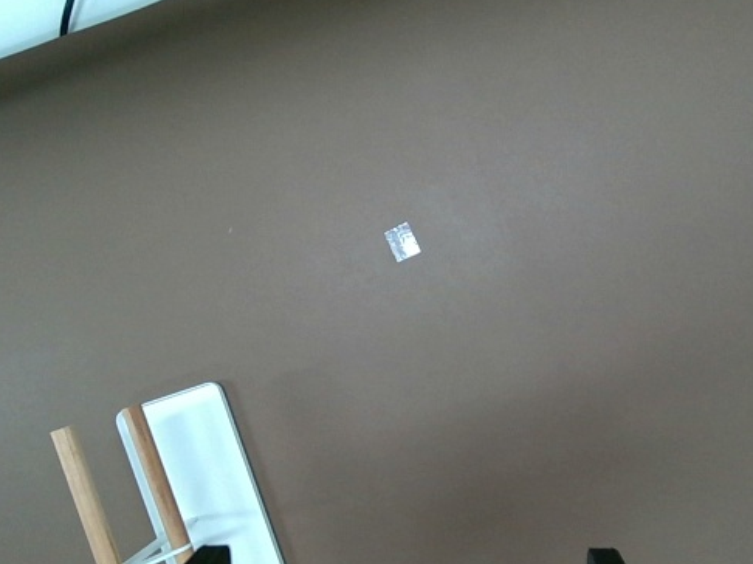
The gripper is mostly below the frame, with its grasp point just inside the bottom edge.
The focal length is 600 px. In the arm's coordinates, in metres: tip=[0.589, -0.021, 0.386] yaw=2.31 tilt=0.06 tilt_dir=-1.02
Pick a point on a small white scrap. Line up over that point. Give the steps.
Small white scrap: pixel (402, 239)
Going straight down, the gripper lands at: (464, 365)
Error right in the picture ≈ -0.057 m
Error up in the picture ≈ 0.118 m
Picture right, in the arm's axes = (cos(yaw), sin(yaw)) = (cos(2.31), sin(2.31)) = (-0.674, 0.739)
Picture up, in the arm's axes = (-sin(yaw), cos(yaw)) = (-0.739, -0.674)
Move = error right · picture right + error up · picture up = -0.057 · (-0.674, 0.739) + 0.118 · (-0.739, -0.674) = (-0.049, -0.122) m
Target = tip + move = (0.589, -0.021) + (-0.049, -0.122) = (0.540, -0.143) m
Distance to move = √((-0.049)² + (-0.122)²) = 0.131 m
Already lined up (within 0.02 m)? 0.131 ≥ 0.02, so no
